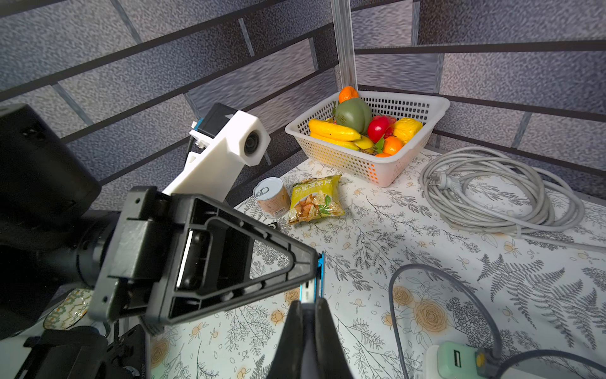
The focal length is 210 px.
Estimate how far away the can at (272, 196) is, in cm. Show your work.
Actual span: about 9.4 cm
Opposite edges: (262, 180), (283, 214)
Apparent span = sqrt((283 - 262)^2 + (214 - 180)^2) = 40 px
Depth = focal length * actual span / apparent span = 210 * 9.4 / 40 = 49.4 cm
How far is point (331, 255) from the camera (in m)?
0.406
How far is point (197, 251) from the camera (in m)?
0.123
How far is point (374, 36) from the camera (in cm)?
56.8
